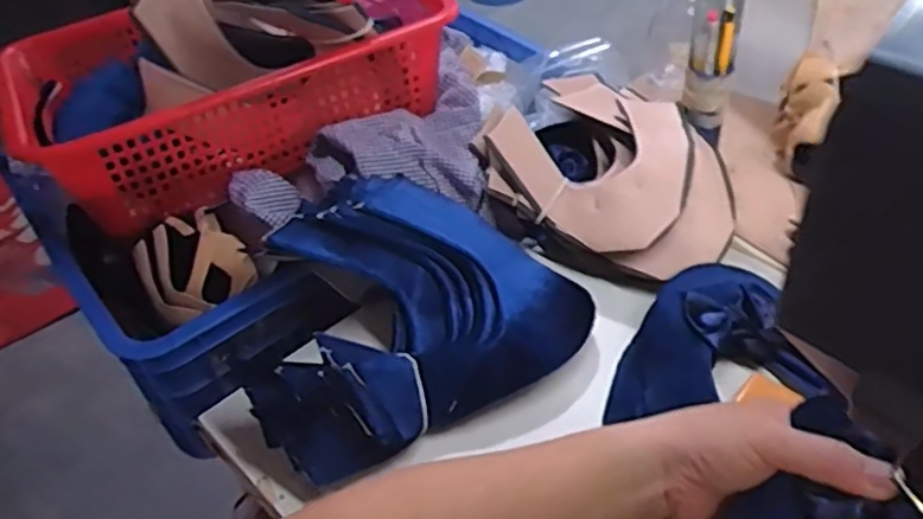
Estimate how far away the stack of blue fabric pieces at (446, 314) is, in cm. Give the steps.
Edges: (268, 446), (578, 286)
Physical size ≈ 29.2 cm
Size in the image = √((578 − 268)² + (446 − 286)²) = 349 px
Focal length ≈ 740 px
Distance = focal length × physical size ÷ size in the image = 740 × 29.2 ÷ 349 = 61.9 cm
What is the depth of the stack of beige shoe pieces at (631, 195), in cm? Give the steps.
Edges: (487, 185), (731, 185)
Physical size ≈ 24.7 cm
Size in the image = 731 − 487 = 244 px
Distance = focal length × physical size ÷ size in the image = 740 × 24.7 ÷ 244 = 74.9 cm
